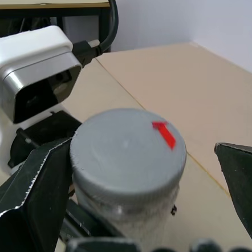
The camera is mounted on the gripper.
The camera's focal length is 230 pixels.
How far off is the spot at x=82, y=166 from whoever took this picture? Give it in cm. 8.4
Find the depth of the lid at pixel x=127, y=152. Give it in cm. 9.0
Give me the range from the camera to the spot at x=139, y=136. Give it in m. 0.097
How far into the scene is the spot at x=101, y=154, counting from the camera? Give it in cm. 8.9
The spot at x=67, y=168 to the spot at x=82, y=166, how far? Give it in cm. 0.5
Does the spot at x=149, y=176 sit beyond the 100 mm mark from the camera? No
